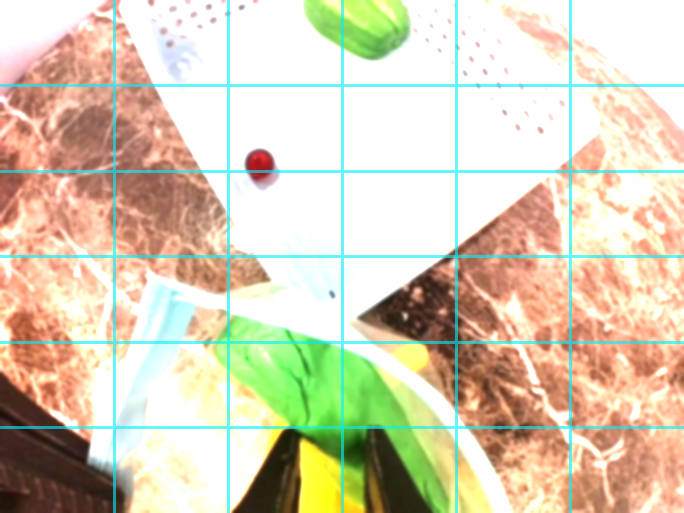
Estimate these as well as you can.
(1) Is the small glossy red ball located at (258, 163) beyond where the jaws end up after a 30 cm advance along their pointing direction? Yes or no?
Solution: no
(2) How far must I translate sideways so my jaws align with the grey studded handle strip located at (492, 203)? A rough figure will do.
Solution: right 7 cm
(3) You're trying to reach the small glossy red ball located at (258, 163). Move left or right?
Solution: left
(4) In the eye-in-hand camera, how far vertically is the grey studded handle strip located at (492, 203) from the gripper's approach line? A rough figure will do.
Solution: up 4 cm
